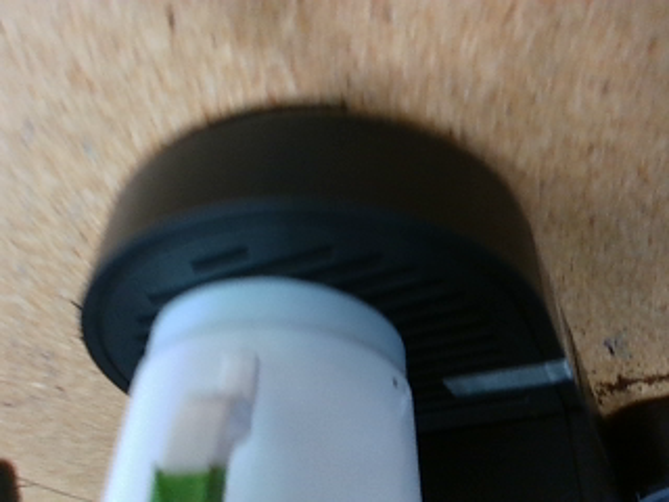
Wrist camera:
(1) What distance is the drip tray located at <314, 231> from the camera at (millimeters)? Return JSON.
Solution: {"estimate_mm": 127}
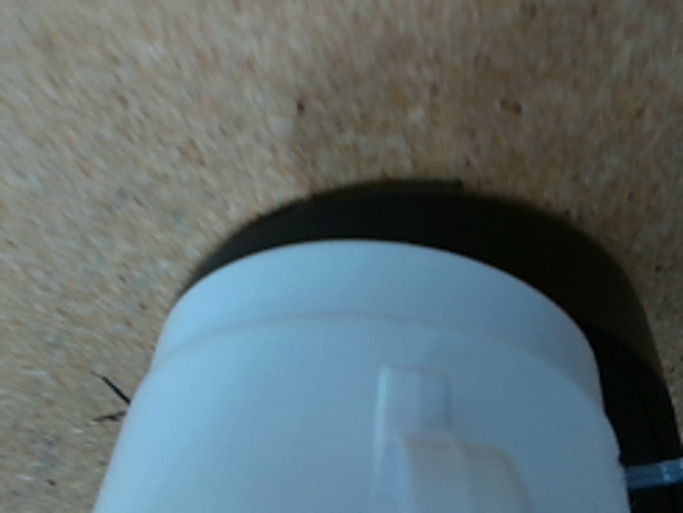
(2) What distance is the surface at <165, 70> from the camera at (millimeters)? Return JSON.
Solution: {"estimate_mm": 161}
